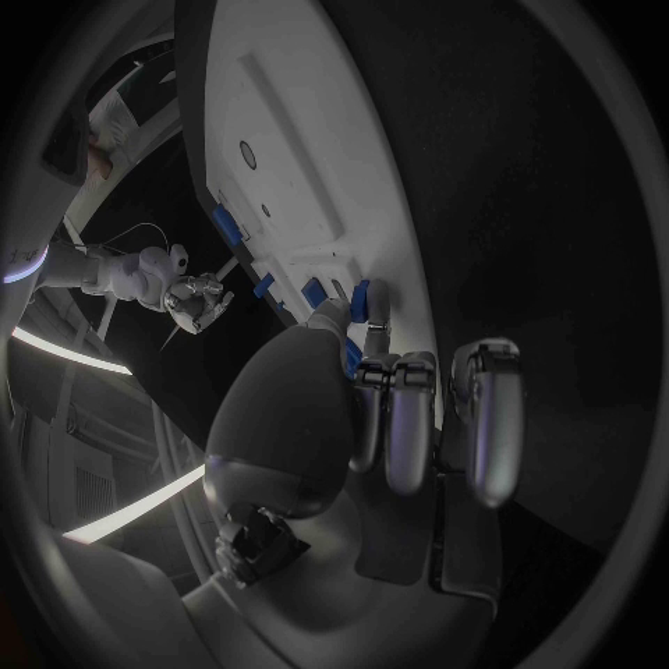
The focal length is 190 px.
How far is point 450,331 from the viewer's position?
4.55 inches

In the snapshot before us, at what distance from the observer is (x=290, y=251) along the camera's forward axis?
21.3 cm

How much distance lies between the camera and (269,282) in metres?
0.30

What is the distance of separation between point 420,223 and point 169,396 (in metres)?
1.60

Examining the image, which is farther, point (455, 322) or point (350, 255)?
point (350, 255)

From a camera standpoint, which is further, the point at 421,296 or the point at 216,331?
the point at 216,331

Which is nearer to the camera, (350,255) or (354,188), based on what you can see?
(354,188)

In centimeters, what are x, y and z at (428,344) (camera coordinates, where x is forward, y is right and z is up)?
(13.5, 7.0, -0.5)

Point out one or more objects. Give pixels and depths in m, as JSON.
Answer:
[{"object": "board", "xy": [278, 140], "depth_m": 0.088}]

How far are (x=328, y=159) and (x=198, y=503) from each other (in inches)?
108.15

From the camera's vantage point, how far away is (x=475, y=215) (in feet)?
0.20

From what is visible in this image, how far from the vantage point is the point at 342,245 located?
0.446ft

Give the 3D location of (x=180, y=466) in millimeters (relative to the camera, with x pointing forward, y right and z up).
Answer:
(1631, -1900, -1259)

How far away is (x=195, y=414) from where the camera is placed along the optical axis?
3.561 feet

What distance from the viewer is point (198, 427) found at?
1.09m

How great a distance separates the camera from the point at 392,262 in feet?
0.37

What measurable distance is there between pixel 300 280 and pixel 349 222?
12.4 cm

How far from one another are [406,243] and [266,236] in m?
0.21
